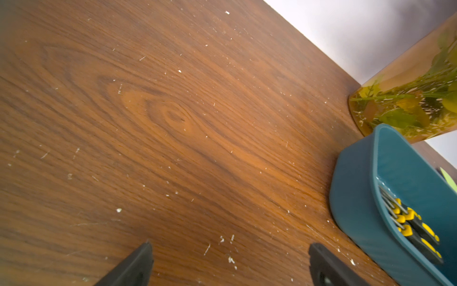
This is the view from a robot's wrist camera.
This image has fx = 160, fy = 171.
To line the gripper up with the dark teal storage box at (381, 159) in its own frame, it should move 24.6 centimetres right and 3.4 centimetres down.
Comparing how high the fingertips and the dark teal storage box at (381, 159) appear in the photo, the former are lower.
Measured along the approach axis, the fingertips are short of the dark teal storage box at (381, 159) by 16.4 centimetres.
